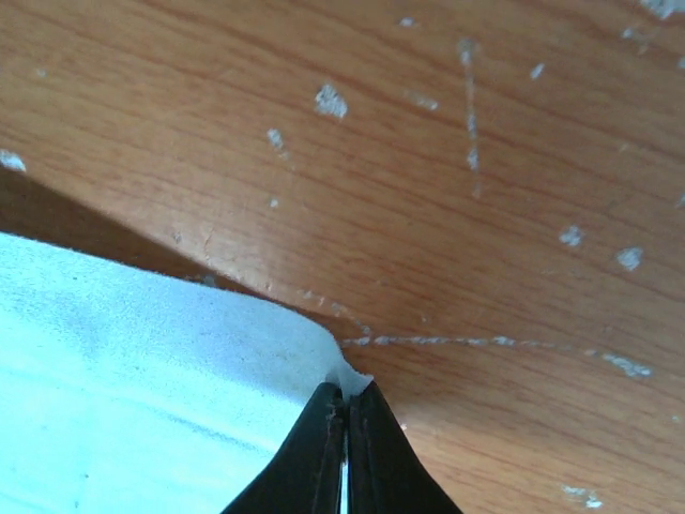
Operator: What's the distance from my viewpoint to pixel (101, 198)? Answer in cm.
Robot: 8.7 cm.
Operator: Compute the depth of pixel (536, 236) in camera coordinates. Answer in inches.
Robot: 3.2 in.
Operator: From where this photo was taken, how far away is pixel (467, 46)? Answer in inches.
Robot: 2.8 in.
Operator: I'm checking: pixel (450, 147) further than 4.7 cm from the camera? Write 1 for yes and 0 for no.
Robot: 1
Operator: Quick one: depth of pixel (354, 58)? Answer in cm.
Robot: 7.3 cm.
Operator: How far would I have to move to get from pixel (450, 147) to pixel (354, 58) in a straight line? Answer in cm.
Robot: 2.3 cm.
